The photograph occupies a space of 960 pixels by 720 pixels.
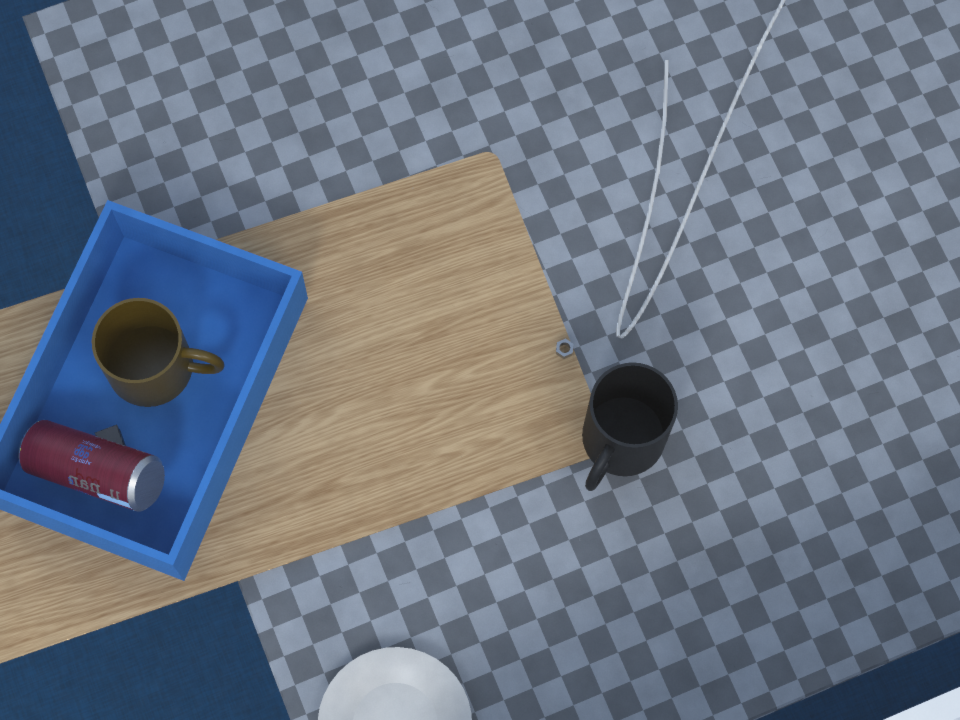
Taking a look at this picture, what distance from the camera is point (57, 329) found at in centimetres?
178.2

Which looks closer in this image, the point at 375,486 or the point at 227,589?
the point at 375,486

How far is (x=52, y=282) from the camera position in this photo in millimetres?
2623

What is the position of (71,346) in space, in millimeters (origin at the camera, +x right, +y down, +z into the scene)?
(-394, -13, 1841)

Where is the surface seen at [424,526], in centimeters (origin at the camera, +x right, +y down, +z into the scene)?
(-5.2, 15.7, 179.9)

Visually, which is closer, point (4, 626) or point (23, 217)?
point (4, 626)

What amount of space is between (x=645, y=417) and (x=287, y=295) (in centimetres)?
36.0

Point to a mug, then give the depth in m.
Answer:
(628, 418), 1.826 m

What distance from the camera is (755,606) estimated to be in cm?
178.0

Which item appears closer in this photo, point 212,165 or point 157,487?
point 157,487

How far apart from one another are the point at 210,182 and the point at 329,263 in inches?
5.85

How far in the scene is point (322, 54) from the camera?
1945 millimetres

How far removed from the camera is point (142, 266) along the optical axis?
186.8cm

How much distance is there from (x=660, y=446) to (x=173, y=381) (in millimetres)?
459

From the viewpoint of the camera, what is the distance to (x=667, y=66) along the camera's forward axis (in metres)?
1.94

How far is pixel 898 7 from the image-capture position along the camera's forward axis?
1.97m

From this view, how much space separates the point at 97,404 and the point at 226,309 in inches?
6.05

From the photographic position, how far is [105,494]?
1728 millimetres
